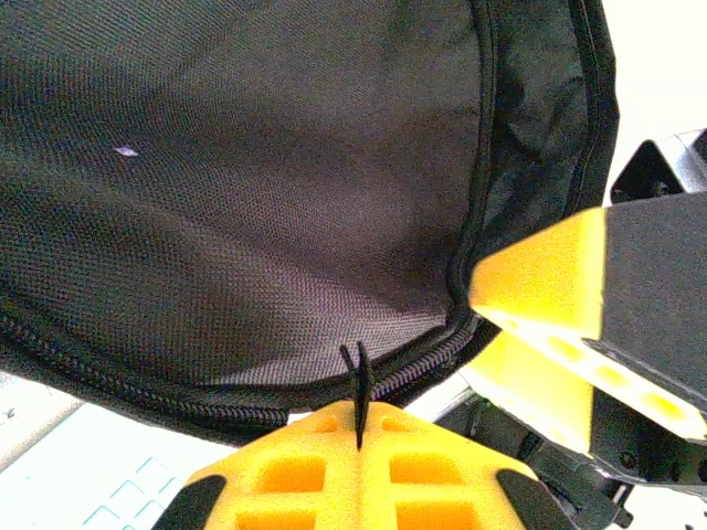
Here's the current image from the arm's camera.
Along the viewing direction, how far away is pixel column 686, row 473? approximately 135 mm
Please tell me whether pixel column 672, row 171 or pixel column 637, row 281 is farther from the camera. pixel column 672, row 171
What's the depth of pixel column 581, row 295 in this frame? approximately 97 mm
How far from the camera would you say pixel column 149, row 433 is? approximately 271 mm
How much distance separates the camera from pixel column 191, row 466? approximately 289 mm
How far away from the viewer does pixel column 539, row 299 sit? approximately 104 mm
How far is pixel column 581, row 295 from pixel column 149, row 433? approximately 269 mm
